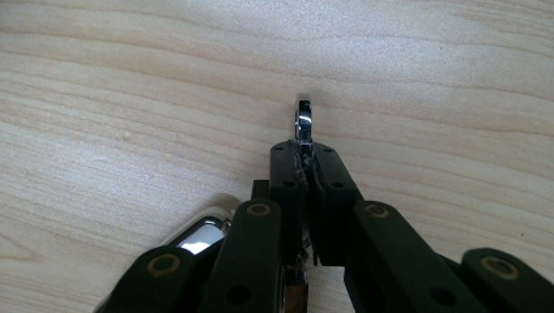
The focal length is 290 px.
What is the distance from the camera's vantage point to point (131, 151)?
0.107 meters

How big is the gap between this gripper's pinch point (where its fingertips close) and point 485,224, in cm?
7.8

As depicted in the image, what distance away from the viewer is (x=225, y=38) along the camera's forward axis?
10.3 cm

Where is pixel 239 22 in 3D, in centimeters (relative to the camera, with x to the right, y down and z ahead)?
(-1.3, -4.8, 10.2)

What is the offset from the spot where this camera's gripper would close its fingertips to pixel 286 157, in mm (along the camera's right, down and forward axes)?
(-6, -6, -27)

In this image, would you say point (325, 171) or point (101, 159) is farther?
point (101, 159)

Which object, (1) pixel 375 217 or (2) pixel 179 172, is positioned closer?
(1) pixel 375 217

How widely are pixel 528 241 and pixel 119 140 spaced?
0.547 feet

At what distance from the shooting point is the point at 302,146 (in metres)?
0.092

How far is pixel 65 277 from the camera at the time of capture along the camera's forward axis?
0.369ft

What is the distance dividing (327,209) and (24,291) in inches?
4.99

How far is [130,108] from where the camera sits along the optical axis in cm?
10.5

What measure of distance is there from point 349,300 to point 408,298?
77mm

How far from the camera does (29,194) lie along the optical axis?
108 millimetres

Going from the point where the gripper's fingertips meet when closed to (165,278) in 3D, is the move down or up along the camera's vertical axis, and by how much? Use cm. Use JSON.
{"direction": "down", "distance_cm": 1.7}

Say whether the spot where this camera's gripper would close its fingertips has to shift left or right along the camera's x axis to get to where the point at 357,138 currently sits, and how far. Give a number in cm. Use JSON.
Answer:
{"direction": "right", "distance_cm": 2.2}

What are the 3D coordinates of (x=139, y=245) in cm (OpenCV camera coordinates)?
(-5.4, 3.5, 11.2)

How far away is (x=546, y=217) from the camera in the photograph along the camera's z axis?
0.372 feet

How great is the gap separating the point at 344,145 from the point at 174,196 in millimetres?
68

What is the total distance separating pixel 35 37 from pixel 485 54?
0.165m

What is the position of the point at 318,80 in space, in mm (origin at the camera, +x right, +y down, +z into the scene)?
(15, -28, 105)

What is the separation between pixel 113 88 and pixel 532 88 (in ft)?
0.517

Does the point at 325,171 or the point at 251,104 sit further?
the point at 251,104

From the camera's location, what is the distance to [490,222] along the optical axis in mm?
113

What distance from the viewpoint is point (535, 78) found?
107 millimetres
